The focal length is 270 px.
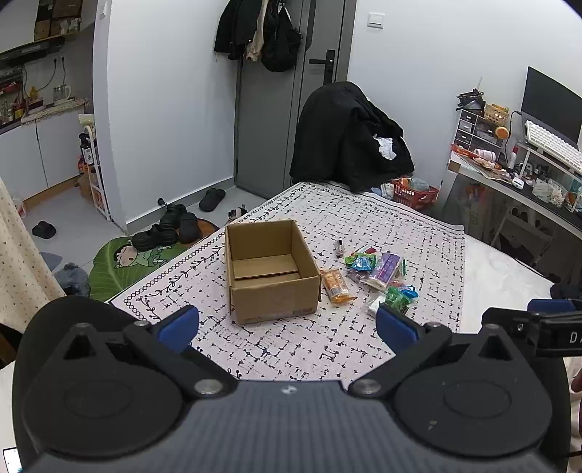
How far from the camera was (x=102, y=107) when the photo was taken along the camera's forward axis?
0.98 meters

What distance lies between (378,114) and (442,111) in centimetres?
33.2

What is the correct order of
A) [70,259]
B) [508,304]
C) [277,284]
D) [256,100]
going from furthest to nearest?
[256,100]
[70,259]
[508,304]
[277,284]

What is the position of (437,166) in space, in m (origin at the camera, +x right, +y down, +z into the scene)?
(0.702, -0.360, 1.105)

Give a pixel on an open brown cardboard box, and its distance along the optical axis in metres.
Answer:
[269, 271], 0.574 metres

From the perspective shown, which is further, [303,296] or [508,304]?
[508,304]

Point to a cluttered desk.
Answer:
[524,174]

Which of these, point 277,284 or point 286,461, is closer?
point 286,461

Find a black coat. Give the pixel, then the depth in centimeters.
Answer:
(349, 138), 86.2 centimeters

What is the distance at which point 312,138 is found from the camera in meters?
0.91

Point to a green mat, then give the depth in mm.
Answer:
(120, 265), 1146 mm

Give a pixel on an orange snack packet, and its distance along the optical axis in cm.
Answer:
(335,286), 52.2 cm

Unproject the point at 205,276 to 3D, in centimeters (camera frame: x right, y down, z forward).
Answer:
(-17.7, 7.2, 55.5)

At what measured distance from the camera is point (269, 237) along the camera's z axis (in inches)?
23.36

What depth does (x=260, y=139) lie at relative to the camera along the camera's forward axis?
1.67 m

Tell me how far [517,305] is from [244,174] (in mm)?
1782

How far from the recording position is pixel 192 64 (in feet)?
3.99

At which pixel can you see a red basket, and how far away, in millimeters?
(417,192), 849 millimeters

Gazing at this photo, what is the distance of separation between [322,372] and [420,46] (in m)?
1.31

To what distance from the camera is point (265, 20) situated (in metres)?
1.10

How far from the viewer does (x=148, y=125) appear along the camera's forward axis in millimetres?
1199

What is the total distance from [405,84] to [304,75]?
56.4 cm

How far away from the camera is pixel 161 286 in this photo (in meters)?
0.51
